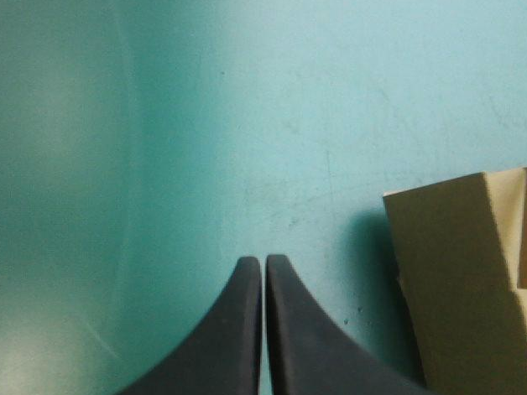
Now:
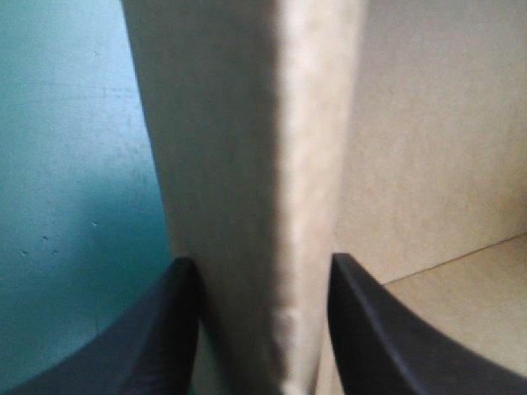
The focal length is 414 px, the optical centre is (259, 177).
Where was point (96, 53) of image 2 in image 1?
[392, 157]
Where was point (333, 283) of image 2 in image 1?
on the gripper
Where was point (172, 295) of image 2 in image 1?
on the gripper
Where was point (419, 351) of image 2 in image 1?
on the gripper
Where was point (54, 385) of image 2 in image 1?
on the gripper
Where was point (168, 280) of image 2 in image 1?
on the gripper
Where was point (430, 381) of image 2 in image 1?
on the gripper
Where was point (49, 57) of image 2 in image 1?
[358, 166]
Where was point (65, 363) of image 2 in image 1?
on the gripper
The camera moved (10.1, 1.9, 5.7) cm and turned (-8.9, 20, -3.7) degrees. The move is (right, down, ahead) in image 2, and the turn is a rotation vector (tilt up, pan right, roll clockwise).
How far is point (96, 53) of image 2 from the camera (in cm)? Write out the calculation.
Same point in image 1: (392, 157)
Lens distortion: small
Corrected for the turn = (392, 157) rotated by (8.9, -20, 3.7) degrees = (247, 97)
Disparity in x = 247 - 96 = 151 px
Pixels from centre = 247 - 259 = -12 px
Depth = (focal length * move right - pixels from centre * move ahead) / disparity = (414 * 10.1 - (-12) * 5.7) / 151 = (4181.4 - (-68.4)) / 151 = 4249.8 / 151 = 28.1 cm
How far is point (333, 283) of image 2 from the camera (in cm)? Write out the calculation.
Same point in image 1: it moves with the camera, so can't triangulate
Depth ~ 10.9 cm
